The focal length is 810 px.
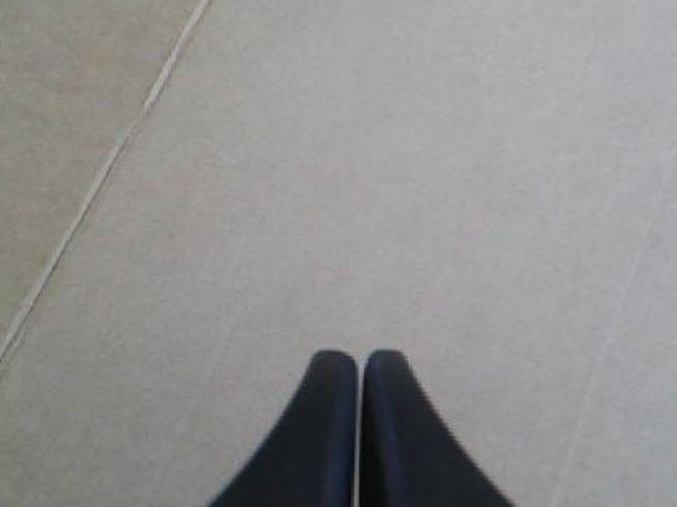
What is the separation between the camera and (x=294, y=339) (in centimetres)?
27.9

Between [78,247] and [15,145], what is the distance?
47mm

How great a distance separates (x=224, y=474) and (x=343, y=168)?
0.111 metres

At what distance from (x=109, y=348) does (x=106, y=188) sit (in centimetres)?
5.7

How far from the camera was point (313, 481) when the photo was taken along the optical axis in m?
0.085

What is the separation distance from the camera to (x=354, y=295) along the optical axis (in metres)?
0.281

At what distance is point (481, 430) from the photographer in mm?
268

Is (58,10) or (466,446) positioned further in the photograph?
(58,10)

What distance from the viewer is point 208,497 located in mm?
268

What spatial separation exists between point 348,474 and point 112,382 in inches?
8.01

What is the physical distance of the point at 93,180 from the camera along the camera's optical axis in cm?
29.6

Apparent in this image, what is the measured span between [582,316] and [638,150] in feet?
0.210

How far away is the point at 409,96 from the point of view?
29.7cm

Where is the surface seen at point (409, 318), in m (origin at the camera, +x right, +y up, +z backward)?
(0.024, -0.022, -0.278)

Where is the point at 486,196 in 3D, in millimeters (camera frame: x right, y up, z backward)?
(53, 20, -287)

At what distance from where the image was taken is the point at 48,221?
11.54 inches

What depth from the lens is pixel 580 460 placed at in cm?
26.6

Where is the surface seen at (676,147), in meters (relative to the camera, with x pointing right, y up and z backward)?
(0.120, 0.038, -0.287)

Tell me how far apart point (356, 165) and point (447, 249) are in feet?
0.146
